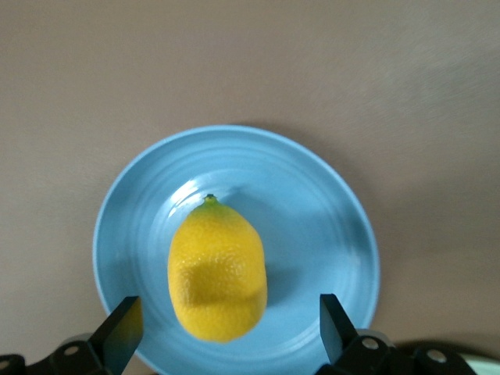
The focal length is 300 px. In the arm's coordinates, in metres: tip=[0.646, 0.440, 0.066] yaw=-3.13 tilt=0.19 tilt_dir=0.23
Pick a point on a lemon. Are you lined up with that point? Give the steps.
Lemon: at (217, 283)
Going straight down, the gripper lands at: (232, 297)
Offset right in the picture ≈ -0.008 m
Offset up in the picture ≈ 0.008 m
Picture right, in the arm's axes = (cos(yaw), sin(yaw)) = (cos(-3.13), sin(-3.13)) = (-1.000, -0.012)
Picture up, in the arm's axes = (-sin(yaw), cos(yaw)) = (0.012, -1.000)
Move = offset right × picture right + offset up × picture up = -0.008 × (-1.000, -0.012) + 0.008 × (0.012, -1.000) = (0.008, -0.008) m
New position = tip + move = (0.646, 0.440) + (0.008, -0.008) = (0.654, 0.432) m
Length of the move = √(0.008² + (-0.008)²) = 0.011 m
Lined up (within 0.02 m)? 0.011 < 0.02, so yes
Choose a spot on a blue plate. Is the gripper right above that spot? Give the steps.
Blue plate: at (309, 220)
Going straight down, the gripper lands at: (232, 297)
Offset right in the picture ≈ 0.041 m
Offset up in the picture ≈ 0.031 m
Picture right, in the arm's axes = (cos(yaw), sin(yaw)) = (cos(-3.13), sin(-3.13)) = (-1.000, -0.012)
Picture up, in the arm's axes = (-sin(yaw), cos(yaw)) = (0.012, -1.000)
Move = offset right × picture right + offset up × picture up = 0.041 × (-1.000, -0.012) + 0.031 × (0.012, -1.000) = (-0.041, -0.031) m
New position = tip + move = (0.646, 0.440) + (-0.041, -0.031) = (0.605, 0.409) m
Length of the move = √((-0.041)² + (-0.031)²) = 0.051 m
Lined up (within 0.02 m)? 0.051 ≥ 0.02, so no
